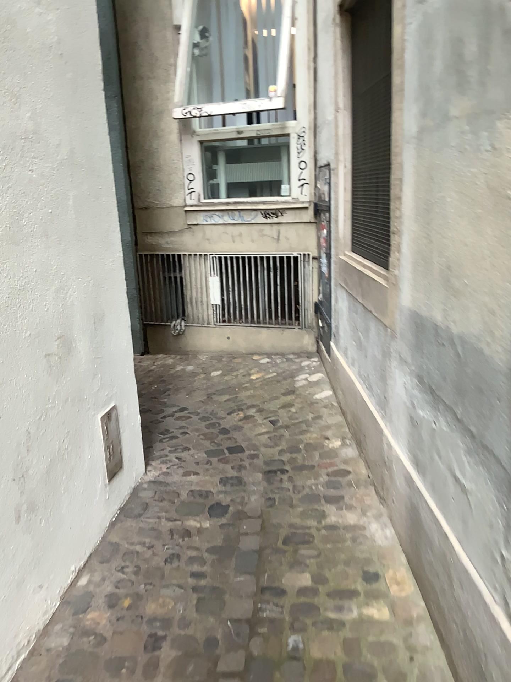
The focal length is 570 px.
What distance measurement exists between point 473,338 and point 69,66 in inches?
67.6

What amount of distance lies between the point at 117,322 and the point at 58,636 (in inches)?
48.6

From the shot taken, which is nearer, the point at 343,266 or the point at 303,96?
the point at 343,266

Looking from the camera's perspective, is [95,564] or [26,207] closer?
[26,207]

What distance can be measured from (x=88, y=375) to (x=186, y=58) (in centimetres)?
298

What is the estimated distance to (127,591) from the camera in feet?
6.64

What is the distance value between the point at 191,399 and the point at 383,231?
183 centimetres

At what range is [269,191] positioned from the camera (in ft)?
15.5

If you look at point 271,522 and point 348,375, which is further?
point 348,375

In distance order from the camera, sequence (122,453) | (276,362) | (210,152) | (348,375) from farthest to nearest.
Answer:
(210,152)
(276,362)
(348,375)
(122,453)

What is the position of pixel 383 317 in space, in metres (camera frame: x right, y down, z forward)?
(0.53, -0.07, 2.33)

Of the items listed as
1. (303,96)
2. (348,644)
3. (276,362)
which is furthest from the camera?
(276,362)

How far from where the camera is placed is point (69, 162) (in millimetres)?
2074

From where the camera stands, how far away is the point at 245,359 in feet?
14.7

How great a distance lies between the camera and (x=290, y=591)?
6.57 ft

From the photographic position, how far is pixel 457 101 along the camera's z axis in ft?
4.66

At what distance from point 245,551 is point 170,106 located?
132 inches

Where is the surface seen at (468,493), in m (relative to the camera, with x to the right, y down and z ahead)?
(0.56, 0.42, 1.48)

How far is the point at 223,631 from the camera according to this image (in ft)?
6.09

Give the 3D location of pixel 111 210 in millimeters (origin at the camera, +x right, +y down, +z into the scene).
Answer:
(-624, -538, 2479)

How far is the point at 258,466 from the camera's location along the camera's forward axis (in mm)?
2857

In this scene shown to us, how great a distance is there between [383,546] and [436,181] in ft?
4.53

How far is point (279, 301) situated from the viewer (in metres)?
4.56
